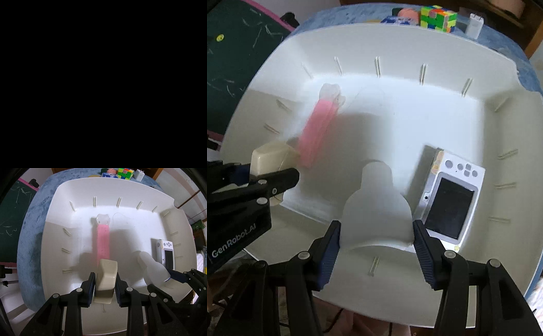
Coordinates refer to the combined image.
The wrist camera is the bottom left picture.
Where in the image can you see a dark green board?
(11, 219)

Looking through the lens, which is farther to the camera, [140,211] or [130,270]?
[140,211]

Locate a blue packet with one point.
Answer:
(110, 175)

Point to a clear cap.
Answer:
(103, 219)

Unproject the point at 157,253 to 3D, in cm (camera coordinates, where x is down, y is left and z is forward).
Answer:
(-0.3, -12.9, 16.0)

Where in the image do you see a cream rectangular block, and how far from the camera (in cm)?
[106, 275], 7.5 cm

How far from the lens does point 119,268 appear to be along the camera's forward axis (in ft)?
0.508

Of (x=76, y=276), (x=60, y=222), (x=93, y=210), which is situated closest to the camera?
(x=60, y=222)

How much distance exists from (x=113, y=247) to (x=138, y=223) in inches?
3.70

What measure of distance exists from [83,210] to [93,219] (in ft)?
0.124

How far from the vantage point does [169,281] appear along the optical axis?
160 millimetres

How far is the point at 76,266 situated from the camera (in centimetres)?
14.7

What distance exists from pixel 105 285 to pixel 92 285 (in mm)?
18

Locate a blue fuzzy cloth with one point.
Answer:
(30,240)

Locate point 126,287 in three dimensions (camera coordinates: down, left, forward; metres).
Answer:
(0.037, -0.025, 0.080)

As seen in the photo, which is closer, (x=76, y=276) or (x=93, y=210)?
(x=76, y=276)

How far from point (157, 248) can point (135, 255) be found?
65 mm

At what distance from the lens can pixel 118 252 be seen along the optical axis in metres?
0.159

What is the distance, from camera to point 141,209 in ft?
0.592

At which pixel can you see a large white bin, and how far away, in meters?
[116,187], 0.113 meters

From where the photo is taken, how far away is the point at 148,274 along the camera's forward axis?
11.8cm

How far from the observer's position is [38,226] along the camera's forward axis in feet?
0.492

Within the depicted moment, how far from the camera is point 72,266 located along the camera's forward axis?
147 mm
